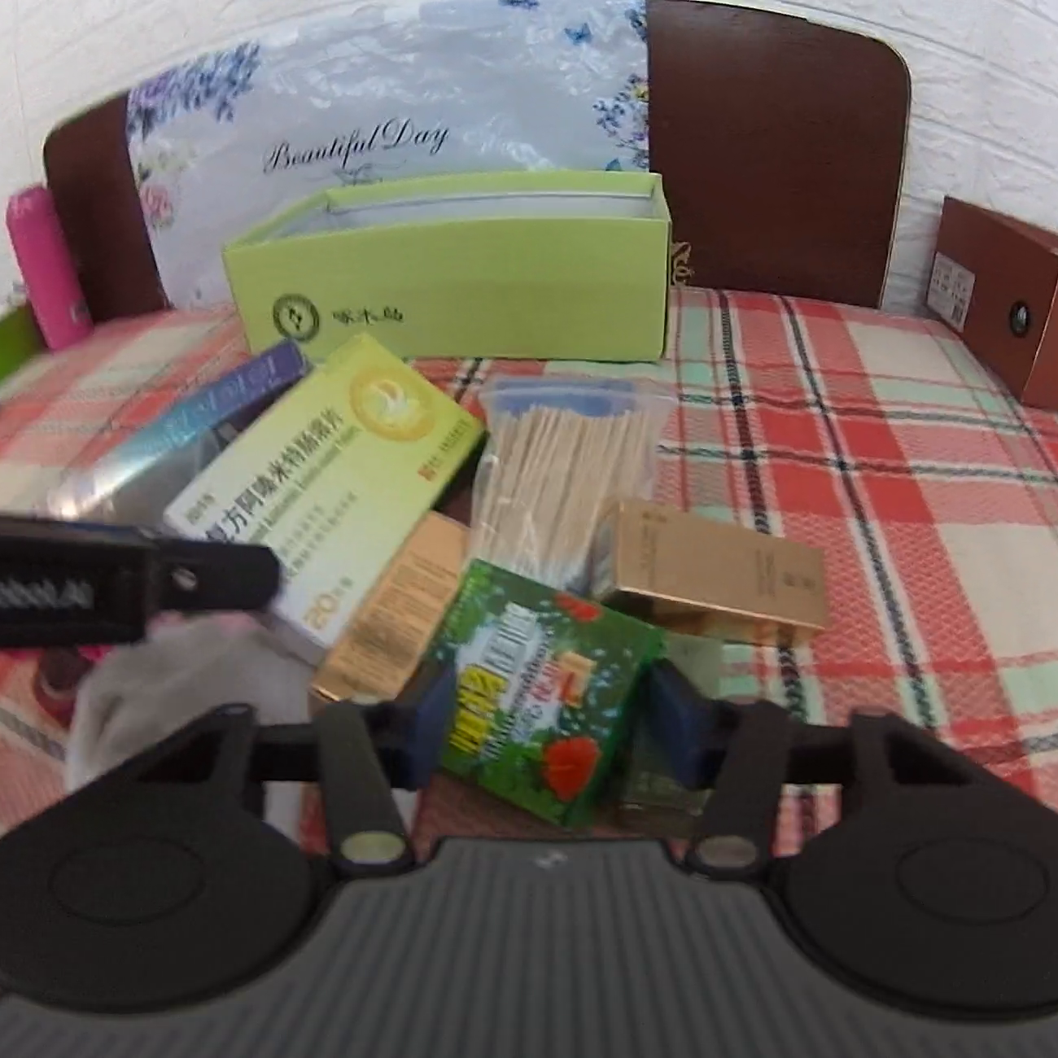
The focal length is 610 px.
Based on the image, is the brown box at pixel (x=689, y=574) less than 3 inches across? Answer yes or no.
yes
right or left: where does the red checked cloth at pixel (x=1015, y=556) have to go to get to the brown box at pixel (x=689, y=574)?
left
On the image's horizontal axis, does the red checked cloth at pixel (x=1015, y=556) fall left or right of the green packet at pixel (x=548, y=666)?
right
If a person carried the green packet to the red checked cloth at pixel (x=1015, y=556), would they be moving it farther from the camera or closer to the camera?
farther
